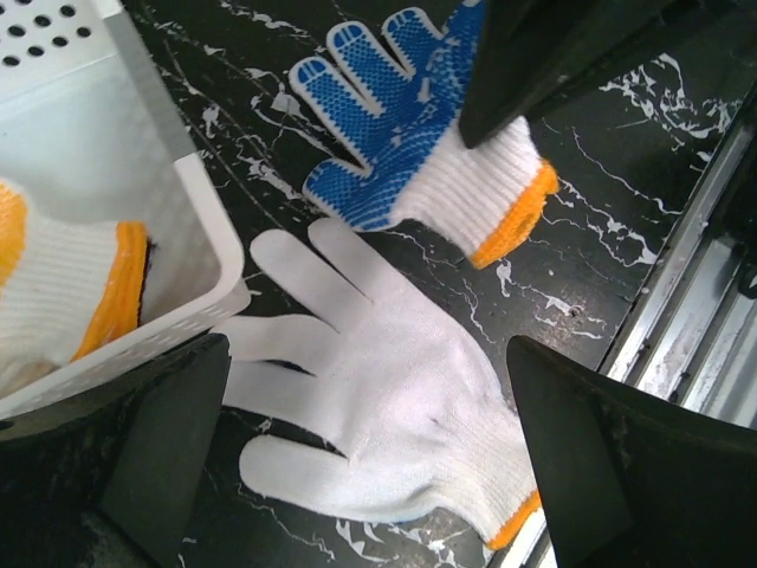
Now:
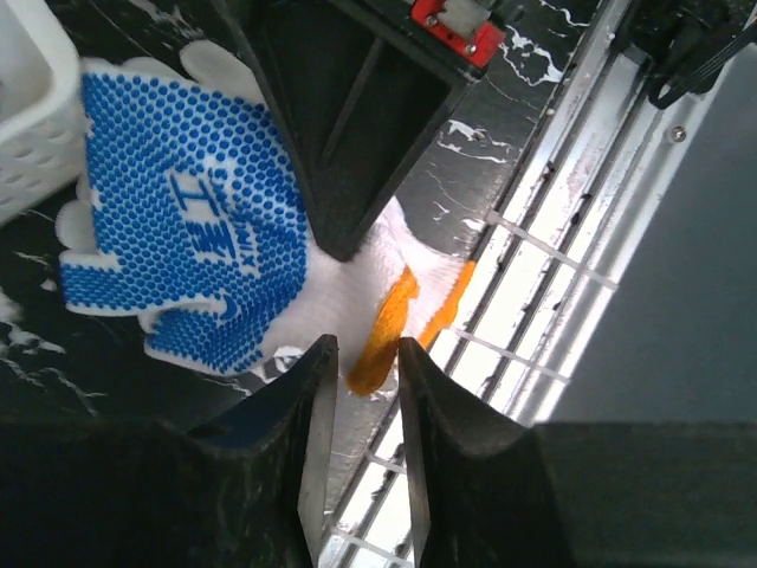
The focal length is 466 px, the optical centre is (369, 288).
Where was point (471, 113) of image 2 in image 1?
[567, 290]
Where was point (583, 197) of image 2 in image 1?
[682, 375]
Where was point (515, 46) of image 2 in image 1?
[610, 230]
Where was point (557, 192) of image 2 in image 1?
[654, 370]
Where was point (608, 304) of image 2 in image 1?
hidden
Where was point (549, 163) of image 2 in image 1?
[645, 341]
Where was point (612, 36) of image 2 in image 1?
[705, 223]
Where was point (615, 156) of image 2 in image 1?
[715, 338]
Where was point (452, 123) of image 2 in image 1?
[549, 299]
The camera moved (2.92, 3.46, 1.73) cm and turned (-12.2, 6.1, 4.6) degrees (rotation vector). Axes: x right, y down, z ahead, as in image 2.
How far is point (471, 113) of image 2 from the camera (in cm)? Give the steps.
In image 1: (567, 290)
Lens distortion: small
Without the rotation = (567, 290) rotated by (12.2, -6.1, -4.6) degrees = (510, 177)
Shift in y = 177 - 113 = 64 px
Pixels from centre = 177 - 288 = -111 px
Depth = (focal length * move down - pixels from centre * move ahead) / shift = (466 * 3.46 - (-111) * 1.73) / 64 = (1612.36 - (-192.03)) / 64 = 1804.39 / 64 = 28.2 cm
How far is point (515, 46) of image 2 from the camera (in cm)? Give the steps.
In image 1: (610, 230)
Lens distortion: small
Without the rotation = (610, 230) rotated by (12.2, -6.1, -4.6) degrees = (552, 113)
Shift in y = 113 - 46 = 67 px
Pixels from centre = 113 - 288 = -175 px
Depth = (focal length * move down - pixels from centre * move ahead) / shift = (466 * 3.46 - (-175) * 1.73) / 67 = (1612.36 - (-302.75)) / 67 = 1915.11 / 67 = 28.6 cm
